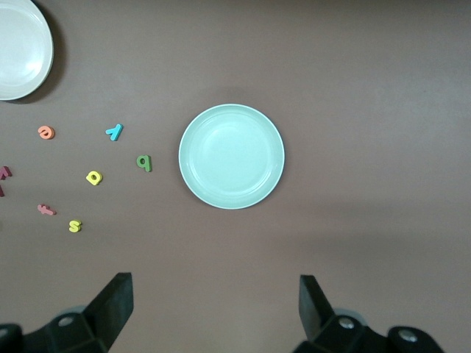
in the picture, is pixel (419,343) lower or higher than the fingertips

lower

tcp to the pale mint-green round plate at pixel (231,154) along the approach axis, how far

~402 millimeters

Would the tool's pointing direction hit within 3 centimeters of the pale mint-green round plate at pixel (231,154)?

no

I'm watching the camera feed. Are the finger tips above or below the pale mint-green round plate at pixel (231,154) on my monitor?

below

